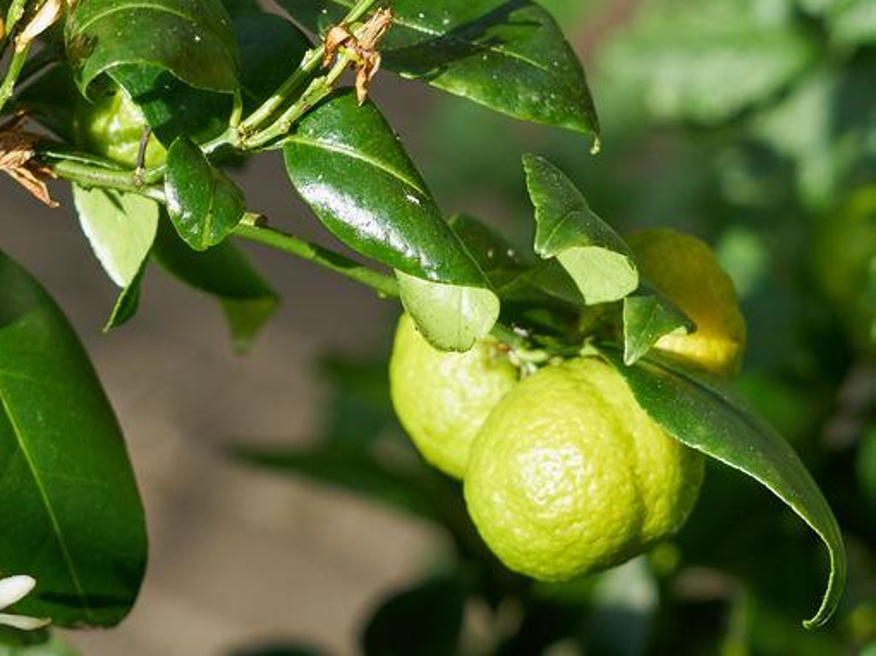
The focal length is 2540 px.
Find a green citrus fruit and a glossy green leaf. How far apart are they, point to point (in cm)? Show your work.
Green citrus fruit: pixel (576, 474), depth ≈ 44.6 cm
Glossy green leaf: pixel (9, 426), depth ≈ 47.0 cm
Offset in the image plane ≈ 10.1 cm
Depth offset = 47.0 - 44.6 = 2.4 cm
Total distance = √(offset in the image plane² + depth offset²) = √(10.1² + 2.4²) = 10.4 cm
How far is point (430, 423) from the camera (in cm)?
47.8
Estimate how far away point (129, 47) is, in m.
0.406
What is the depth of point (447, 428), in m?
0.476
